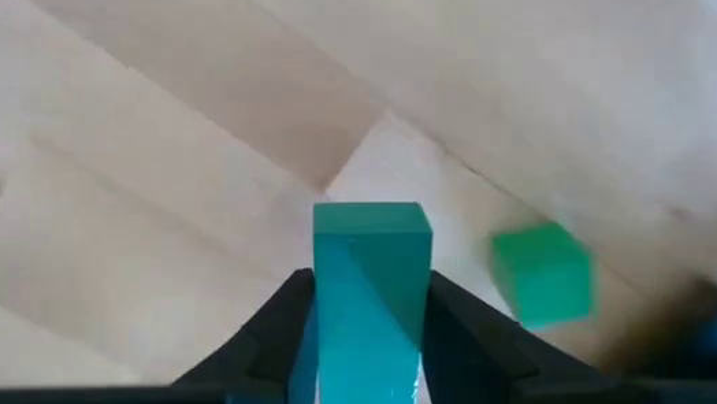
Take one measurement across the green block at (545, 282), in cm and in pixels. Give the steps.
True size: about 4.1 cm
Endpoints: (534, 228), (554, 323)
Size in pixels = sqrt((554 - 534)^2 + (323 - 228)^2) = 97 px
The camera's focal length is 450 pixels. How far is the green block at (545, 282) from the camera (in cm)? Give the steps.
Distance = focal length * true size / size in pixels = 450 * 4.1 / 97 = 19.0 cm
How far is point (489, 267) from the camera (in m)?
0.209
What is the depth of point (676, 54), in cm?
16.9
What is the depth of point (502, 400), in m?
0.062
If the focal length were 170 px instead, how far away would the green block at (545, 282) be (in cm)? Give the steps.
Distance = focal length * true size / size in pixels = 170 * 4.1 / 97 = 7.2 cm
